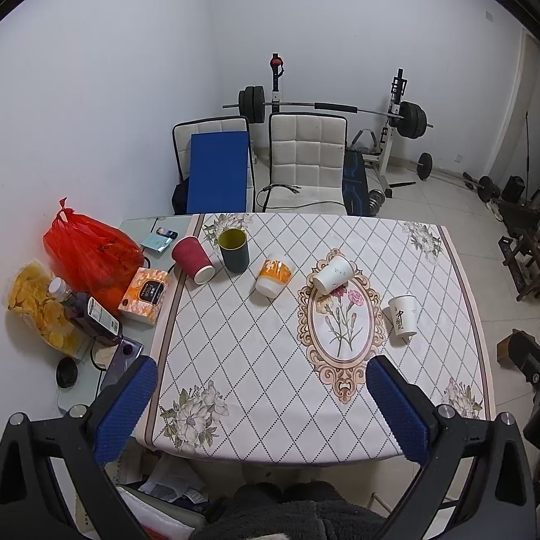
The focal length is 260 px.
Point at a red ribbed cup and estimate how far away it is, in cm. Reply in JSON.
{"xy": [192, 260], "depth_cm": 61.4}
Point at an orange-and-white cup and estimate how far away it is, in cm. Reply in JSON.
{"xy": [273, 276], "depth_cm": 57.2}
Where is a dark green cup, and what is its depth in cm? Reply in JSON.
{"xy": [233, 250], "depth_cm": 57.8}
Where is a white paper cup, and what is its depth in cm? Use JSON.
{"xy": [333, 273], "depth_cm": 57.5}
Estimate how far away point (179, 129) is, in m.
1.10
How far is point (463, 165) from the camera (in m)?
1.96
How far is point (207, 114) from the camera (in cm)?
152.7
